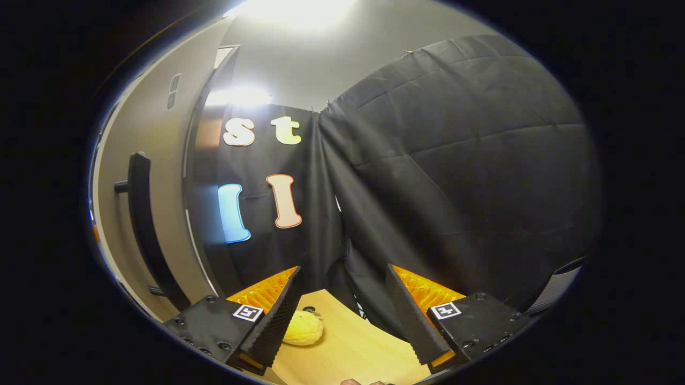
- farther from lens, the point at (230,108) or the point at (456,152): the point at (230,108)
- range to the point at (477,169): 40.4 cm
- viewer distance to the point at (400,104): 59.0 cm
- which farther the point at (312,147) or the point at (475,114): the point at (312,147)
- distance the point at (400,104) to the point at (322,146): 58.1 cm
